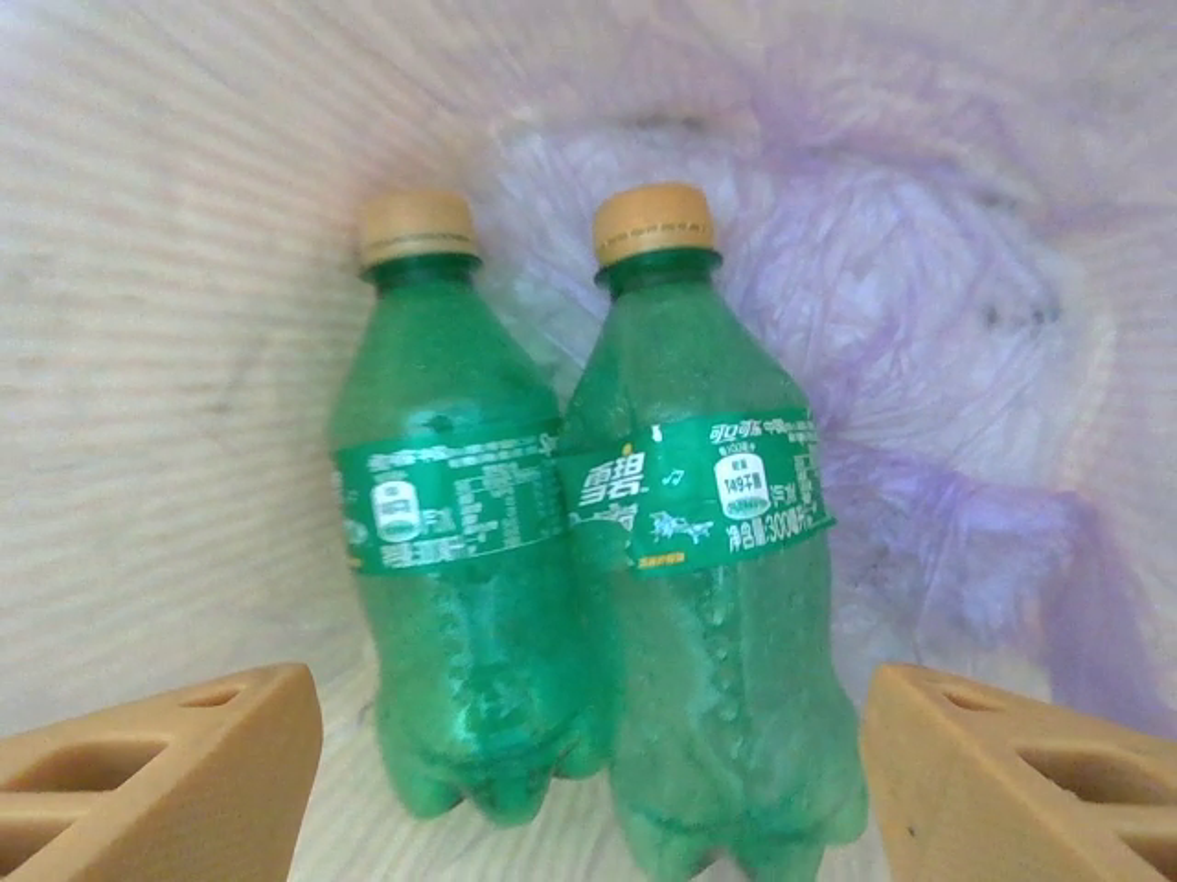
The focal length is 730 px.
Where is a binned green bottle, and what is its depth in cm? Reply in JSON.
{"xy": [688, 441], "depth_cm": 15.8}
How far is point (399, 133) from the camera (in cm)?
18.1
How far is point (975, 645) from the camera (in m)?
0.198
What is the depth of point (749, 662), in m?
0.168
